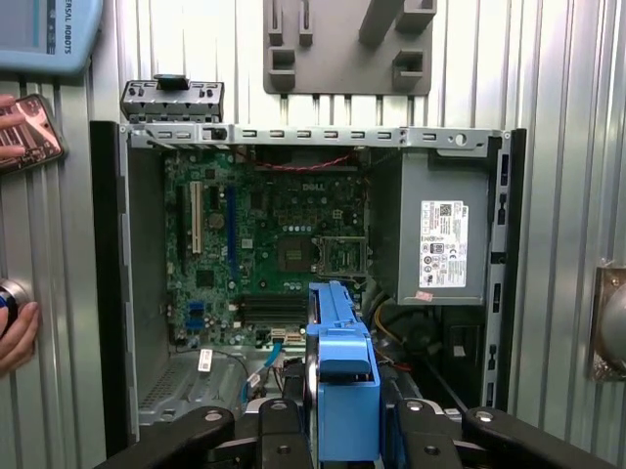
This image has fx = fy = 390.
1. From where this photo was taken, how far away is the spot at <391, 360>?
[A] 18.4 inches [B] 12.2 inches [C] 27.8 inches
[A] 18.4 inches
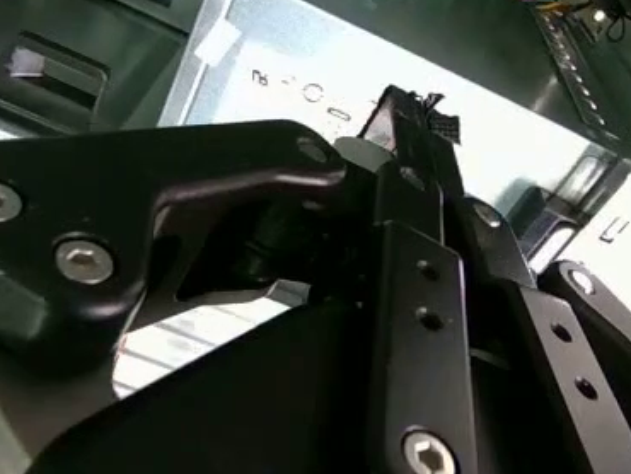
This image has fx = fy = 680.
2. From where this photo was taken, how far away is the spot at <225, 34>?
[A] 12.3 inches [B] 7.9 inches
[B] 7.9 inches
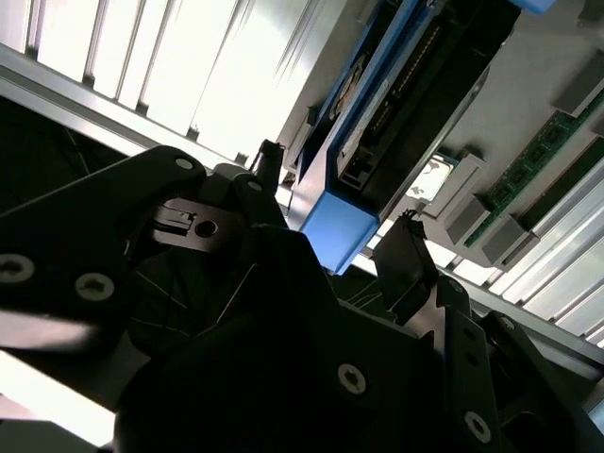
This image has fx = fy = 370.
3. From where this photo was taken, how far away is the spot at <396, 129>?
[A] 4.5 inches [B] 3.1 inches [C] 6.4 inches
[A] 4.5 inches
